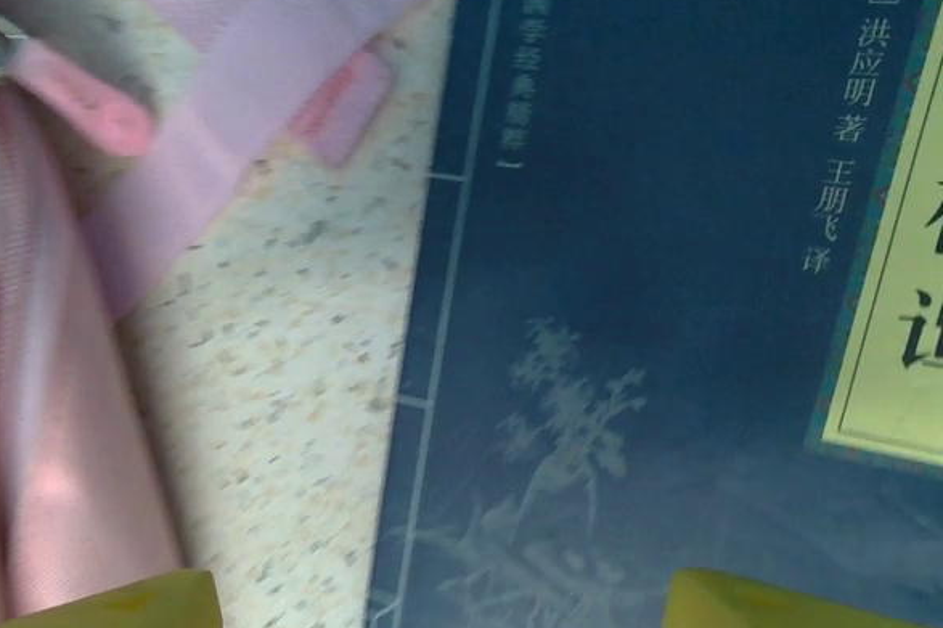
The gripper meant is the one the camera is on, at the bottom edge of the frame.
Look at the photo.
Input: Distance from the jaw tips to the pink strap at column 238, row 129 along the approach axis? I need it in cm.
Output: 9.3 cm
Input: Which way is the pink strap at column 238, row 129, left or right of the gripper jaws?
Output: left
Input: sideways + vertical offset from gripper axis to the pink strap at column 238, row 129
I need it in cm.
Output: left by 4.9 cm; up by 5.7 cm
